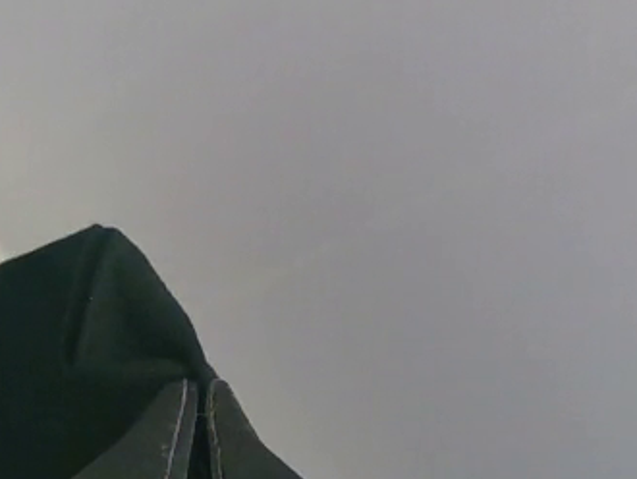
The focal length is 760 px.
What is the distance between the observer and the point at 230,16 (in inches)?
20.00

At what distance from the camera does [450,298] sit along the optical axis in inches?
23.04

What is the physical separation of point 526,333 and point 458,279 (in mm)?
67

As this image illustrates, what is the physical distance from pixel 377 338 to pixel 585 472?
20.4 centimetres

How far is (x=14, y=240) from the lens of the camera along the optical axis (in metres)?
0.65

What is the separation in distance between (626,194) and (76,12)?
38.7cm

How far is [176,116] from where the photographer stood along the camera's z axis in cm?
55.5

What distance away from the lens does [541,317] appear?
1.892 feet

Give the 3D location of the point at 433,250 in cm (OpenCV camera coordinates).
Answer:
(8.1, 0.9, 56.8)

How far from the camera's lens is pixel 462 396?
24.80 inches

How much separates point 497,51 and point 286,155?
154 mm

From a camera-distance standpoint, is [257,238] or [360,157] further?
[257,238]

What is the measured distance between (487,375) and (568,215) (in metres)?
0.15

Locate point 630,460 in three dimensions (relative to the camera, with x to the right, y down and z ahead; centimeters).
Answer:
(24.4, 17.6, 62.5)

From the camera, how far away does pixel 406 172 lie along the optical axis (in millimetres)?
541

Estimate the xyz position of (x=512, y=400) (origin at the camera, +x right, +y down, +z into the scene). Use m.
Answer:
(0.152, 0.129, 0.621)

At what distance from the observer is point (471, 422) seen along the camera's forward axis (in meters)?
0.64

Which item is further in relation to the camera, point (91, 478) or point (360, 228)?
point (360, 228)

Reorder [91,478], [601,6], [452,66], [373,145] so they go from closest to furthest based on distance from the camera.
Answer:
[91,478], [601,6], [452,66], [373,145]

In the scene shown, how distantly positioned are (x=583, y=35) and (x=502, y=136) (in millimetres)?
74

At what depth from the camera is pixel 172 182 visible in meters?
0.58

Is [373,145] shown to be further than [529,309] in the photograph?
No

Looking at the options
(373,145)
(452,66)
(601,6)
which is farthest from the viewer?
(373,145)
